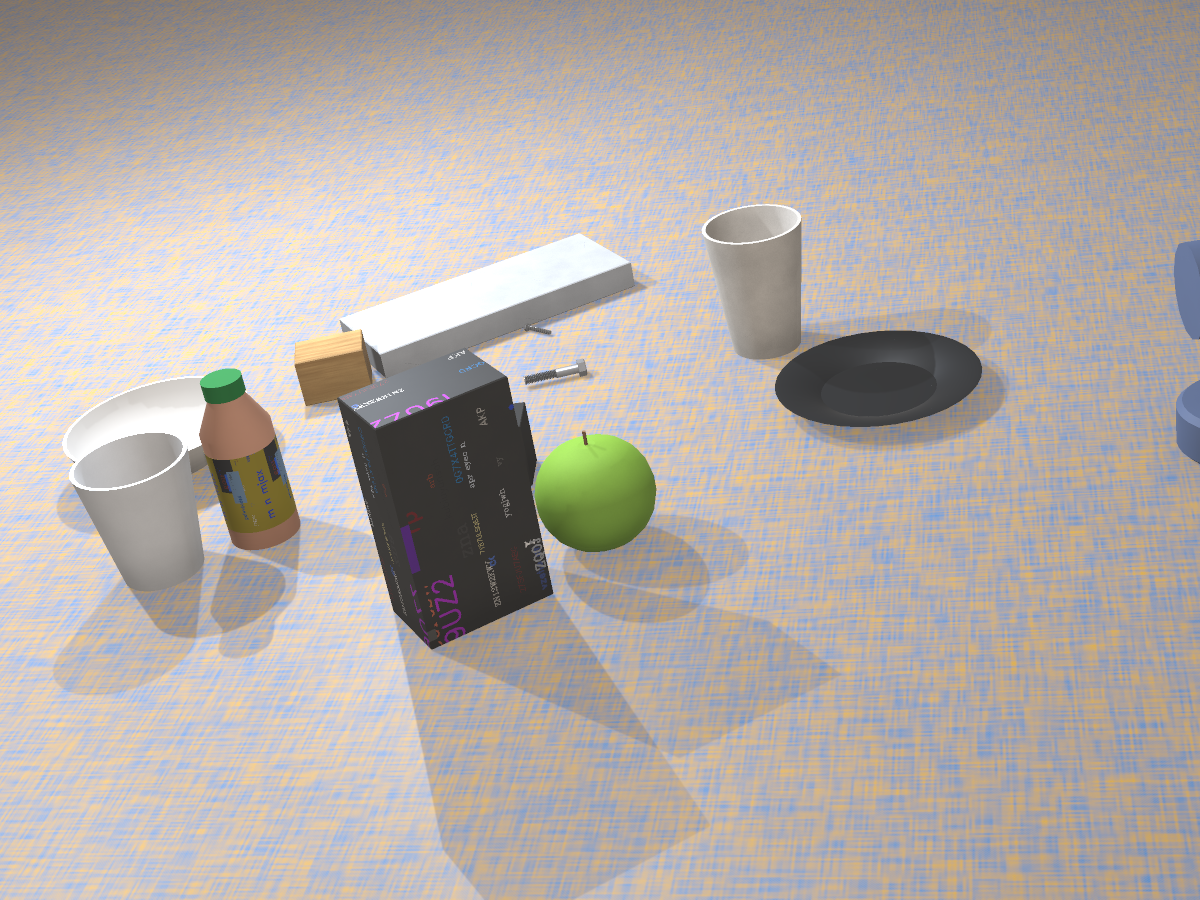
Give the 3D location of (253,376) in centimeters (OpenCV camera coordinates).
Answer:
(-30.7, -6.5, 159.4)

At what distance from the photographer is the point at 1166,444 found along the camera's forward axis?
1.243 meters

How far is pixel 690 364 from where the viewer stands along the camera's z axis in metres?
1.472

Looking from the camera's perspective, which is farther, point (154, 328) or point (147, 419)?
point (154, 328)

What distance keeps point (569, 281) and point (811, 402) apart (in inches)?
12.82

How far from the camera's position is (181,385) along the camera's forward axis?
4.977ft

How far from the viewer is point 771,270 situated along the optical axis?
141.2 centimetres

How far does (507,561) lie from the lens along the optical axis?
1176mm

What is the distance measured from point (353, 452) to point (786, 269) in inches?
16.84

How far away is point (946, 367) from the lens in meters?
1.374

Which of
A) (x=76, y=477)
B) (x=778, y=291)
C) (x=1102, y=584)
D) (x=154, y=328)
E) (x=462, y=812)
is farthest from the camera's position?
(x=154, y=328)

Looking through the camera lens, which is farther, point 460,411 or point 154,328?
point 154,328

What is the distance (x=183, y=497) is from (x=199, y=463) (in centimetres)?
14.4

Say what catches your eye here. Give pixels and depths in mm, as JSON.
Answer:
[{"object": "box", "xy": [488, 303], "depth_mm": 1587}, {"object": "bottle", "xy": [246, 464], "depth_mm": 1290}]

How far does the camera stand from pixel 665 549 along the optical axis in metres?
1.231

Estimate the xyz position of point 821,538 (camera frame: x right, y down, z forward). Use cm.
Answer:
(14.9, 6.0, 121.1)

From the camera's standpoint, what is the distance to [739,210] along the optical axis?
146.3 centimetres

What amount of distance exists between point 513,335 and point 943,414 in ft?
1.375
